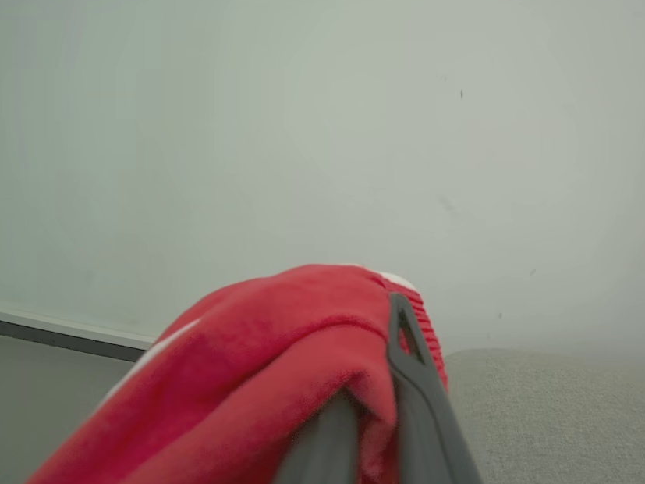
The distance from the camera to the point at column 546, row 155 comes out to 52.0cm.
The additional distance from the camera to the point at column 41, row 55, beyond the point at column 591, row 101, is 16.7cm.
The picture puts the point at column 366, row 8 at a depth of 52.1cm.
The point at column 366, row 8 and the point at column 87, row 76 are 43.1cm apart.
